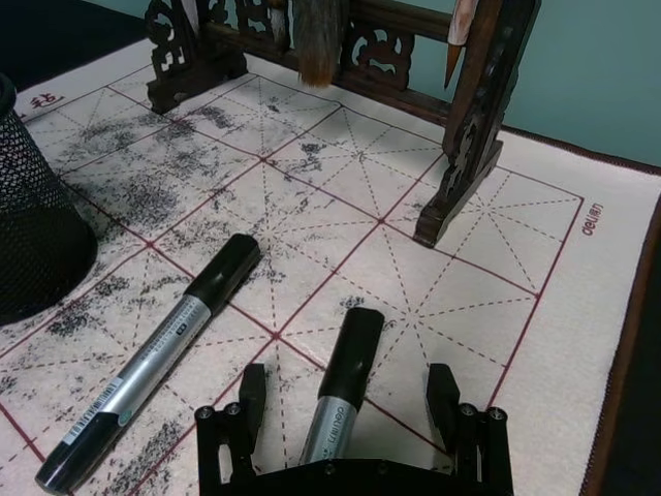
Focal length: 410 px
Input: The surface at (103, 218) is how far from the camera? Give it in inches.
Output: 10.0 inches
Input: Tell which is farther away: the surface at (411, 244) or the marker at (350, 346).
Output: the surface at (411, 244)
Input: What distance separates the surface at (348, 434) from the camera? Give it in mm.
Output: 162 millimetres
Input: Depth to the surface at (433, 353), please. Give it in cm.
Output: 19.6 centimetres
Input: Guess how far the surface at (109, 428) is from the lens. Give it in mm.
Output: 162 millimetres
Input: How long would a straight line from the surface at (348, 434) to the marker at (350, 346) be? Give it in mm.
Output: 35 millimetres
